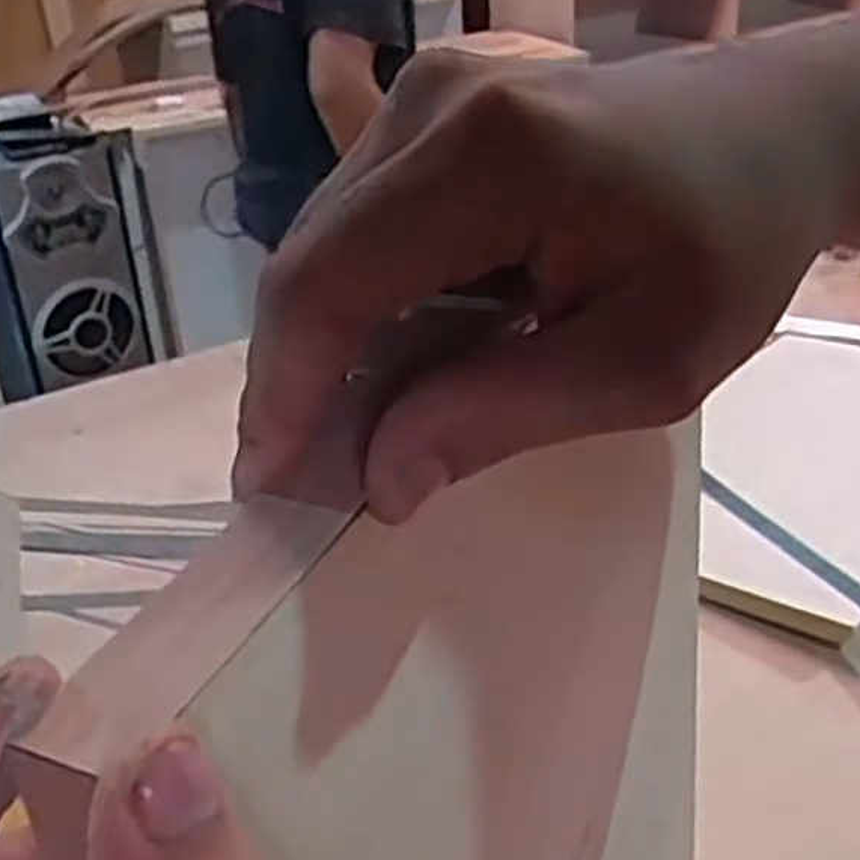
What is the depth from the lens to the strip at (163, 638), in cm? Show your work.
Opposite edges: (56, 765), (320, 506)
Actual size parallel to the image plane: about 6.2 cm
Size in the image = sqrt((320 - 56)^2 + (765 - 506)^2) = 370 px
Focal length: about 1160 px
Distance from the camera = focal length * actual size / size in the image = 1160 * 6.2 / 370 = 19.4 cm
